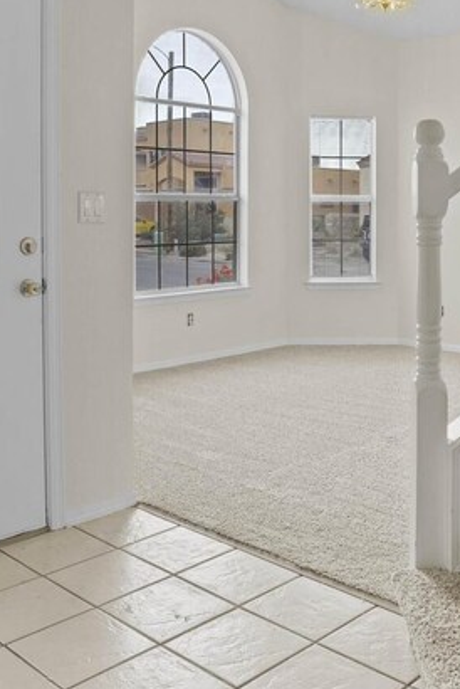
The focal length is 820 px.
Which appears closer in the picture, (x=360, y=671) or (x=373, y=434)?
(x=360, y=671)

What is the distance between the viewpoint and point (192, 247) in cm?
659

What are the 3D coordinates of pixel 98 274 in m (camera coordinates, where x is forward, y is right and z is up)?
(3.20, -0.51, 0.28)

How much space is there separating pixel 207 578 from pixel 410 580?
0.69 metres

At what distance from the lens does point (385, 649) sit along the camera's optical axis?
230 cm

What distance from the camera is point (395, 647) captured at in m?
2.30

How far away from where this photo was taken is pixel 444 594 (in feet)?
7.64

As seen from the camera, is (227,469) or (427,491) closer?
(427,491)

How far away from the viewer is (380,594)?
2613 mm

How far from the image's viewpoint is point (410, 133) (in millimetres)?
7043

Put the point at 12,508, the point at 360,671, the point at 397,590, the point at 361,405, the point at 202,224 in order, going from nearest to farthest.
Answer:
the point at 360,671 → the point at 397,590 → the point at 12,508 → the point at 361,405 → the point at 202,224

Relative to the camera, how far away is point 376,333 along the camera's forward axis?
7439 mm

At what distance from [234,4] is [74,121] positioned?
3990mm

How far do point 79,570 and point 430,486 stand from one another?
1.21 m

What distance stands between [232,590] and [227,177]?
4586 millimetres

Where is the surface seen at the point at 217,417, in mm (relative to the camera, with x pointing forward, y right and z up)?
(4859, -67, -410)

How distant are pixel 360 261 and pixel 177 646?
5493 mm

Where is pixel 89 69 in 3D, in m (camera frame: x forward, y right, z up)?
(3.05, -0.53, 1.04)

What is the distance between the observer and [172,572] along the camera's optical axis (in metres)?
2.83

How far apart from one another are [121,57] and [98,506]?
1.75 meters

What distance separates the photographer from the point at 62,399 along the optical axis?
3.15 m

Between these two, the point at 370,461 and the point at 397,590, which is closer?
the point at 397,590

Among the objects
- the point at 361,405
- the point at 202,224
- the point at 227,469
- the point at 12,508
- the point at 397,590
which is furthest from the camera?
the point at 202,224
